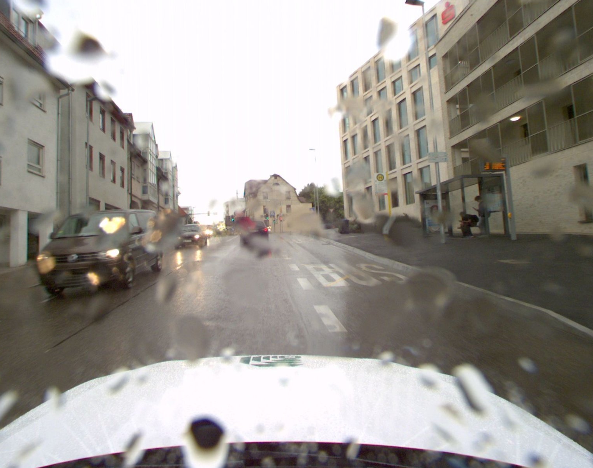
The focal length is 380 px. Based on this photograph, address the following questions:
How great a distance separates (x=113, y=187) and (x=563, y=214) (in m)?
23.3

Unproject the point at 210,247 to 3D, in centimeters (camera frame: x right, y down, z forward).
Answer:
(-463, 70, 1971)

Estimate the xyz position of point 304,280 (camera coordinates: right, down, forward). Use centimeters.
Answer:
(13, 107, 904)

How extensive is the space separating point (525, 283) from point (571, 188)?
10.4m

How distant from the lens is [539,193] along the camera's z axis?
56.5ft

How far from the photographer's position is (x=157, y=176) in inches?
1420

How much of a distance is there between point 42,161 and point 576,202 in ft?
69.7

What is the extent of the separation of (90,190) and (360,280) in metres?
16.4

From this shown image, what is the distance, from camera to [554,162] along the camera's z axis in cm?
1627

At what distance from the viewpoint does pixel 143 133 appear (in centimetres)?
2988

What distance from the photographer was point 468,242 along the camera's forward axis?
1478 centimetres

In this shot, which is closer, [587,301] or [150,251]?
[587,301]

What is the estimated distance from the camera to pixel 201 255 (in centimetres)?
1586

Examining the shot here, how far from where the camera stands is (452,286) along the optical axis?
8.27m

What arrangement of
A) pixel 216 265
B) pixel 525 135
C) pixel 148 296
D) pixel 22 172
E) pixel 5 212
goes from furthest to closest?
pixel 525 135
pixel 5 212
pixel 22 172
pixel 216 265
pixel 148 296

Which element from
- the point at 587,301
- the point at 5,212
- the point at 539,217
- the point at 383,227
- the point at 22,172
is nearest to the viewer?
the point at 587,301

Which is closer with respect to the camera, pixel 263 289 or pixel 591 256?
pixel 263 289

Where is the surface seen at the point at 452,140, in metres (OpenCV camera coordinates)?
(9.36, -5.65, 23.57)

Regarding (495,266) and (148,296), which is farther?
(495,266)

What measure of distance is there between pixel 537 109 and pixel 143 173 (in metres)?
26.3

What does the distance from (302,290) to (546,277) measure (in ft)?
16.3

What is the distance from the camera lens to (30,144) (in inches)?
553

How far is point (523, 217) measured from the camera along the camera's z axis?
18201 millimetres
